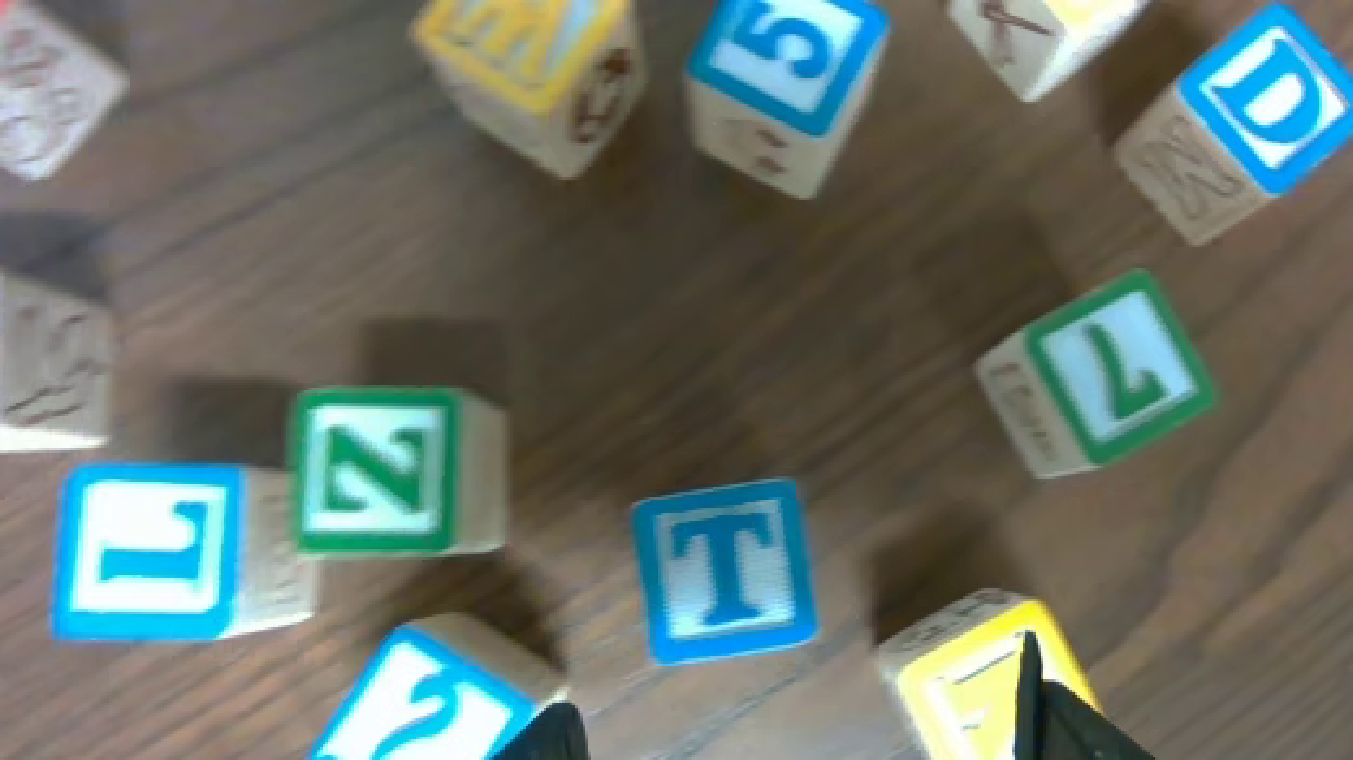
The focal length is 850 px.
[request] If the pale block located at (35,334) were slid straight toward the blue-edged block located at (719,537), would it move left or right across the image?
[reply] right
[request] Starting at the yellow cube located at (948,662) in the picture, which direction, right or left, leads horizontally to the blue-edged block located at (719,537)?
[reply] left
[request] Going by the picture, should the pale block located at (35,334) be shifted right or left to make it less off-centre?
[reply] right
[request] If the yellow cube located at (948,662) tows the yellow block located at (516,42) behind it, which way is the pair heading in the image, right or left?
[reply] right
